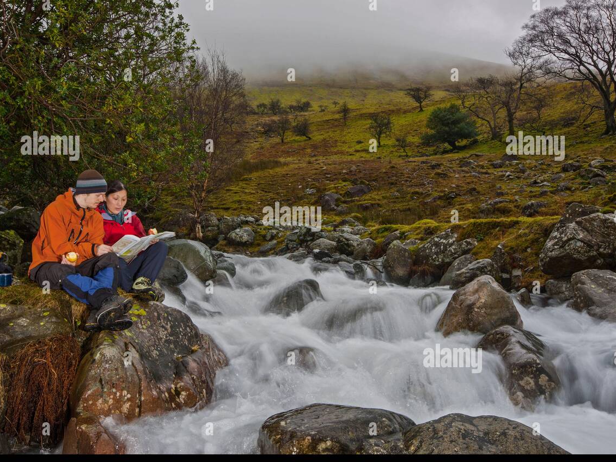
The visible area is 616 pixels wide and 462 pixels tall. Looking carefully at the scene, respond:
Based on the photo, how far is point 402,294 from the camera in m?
12.4

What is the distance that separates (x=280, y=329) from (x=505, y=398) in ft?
17.8

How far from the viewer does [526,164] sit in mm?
35337

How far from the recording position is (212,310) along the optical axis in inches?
444

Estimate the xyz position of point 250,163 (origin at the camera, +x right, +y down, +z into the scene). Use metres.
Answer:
(-7.06, -8.14, 49.01)

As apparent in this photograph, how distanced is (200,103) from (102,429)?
19.8m

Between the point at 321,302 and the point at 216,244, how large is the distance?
11288 mm

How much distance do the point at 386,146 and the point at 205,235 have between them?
148ft

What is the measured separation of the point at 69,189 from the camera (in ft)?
20.7

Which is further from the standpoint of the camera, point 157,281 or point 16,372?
point 157,281

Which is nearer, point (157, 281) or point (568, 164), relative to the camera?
point (157, 281)

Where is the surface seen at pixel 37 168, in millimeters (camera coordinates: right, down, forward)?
(-8608, -1984, 12580)

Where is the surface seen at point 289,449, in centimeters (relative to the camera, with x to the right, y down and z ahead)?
(-25, 286, 521)

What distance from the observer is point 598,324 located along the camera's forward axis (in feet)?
31.6

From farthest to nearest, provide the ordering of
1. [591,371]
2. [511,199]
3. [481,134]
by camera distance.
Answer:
[481,134] → [511,199] → [591,371]

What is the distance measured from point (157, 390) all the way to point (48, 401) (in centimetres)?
149

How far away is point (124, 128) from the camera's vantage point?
855 centimetres

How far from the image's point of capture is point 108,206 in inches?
286

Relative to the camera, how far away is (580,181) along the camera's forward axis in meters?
25.2

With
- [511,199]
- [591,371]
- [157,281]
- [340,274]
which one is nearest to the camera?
[591,371]

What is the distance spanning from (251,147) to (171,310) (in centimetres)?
6631

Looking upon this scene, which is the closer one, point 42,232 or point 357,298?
point 42,232

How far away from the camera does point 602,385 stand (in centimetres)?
785
